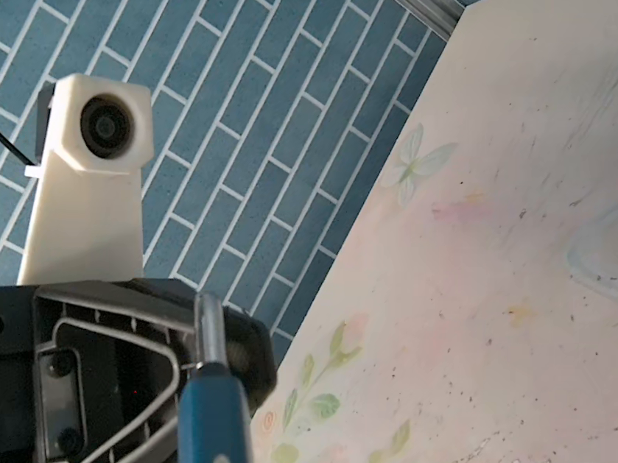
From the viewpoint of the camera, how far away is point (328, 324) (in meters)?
0.602

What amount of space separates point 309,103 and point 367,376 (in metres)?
0.348

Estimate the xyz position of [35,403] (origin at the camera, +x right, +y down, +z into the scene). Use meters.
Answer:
(-0.078, 0.046, 0.130)

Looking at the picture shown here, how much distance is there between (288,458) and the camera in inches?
21.32

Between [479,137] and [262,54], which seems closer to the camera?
[479,137]

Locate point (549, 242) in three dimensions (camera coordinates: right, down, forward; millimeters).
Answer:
(173, 8, 416)

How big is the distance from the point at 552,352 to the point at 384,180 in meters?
0.324

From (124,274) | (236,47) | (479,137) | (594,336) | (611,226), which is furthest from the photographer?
(236,47)

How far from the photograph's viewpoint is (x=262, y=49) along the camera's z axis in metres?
0.649

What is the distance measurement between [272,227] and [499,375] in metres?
0.361

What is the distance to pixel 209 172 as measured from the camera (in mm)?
640

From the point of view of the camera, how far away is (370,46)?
709 mm

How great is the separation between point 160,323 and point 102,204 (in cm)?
5.5

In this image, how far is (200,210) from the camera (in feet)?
2.104

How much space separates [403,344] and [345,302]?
12.1 centimetres

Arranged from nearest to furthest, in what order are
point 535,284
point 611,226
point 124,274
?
point 124,274
point 611,226
point 535,284

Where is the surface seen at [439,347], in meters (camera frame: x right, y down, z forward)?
(0.104, 0.092, 0.449)

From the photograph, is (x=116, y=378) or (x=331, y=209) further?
(x=331, y=209)

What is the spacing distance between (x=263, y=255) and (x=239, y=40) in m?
0.265

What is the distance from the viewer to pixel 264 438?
597mm

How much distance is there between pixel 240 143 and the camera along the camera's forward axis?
652 mm

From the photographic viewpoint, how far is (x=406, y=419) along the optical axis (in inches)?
17.30

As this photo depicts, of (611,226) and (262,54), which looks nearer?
(611,226)
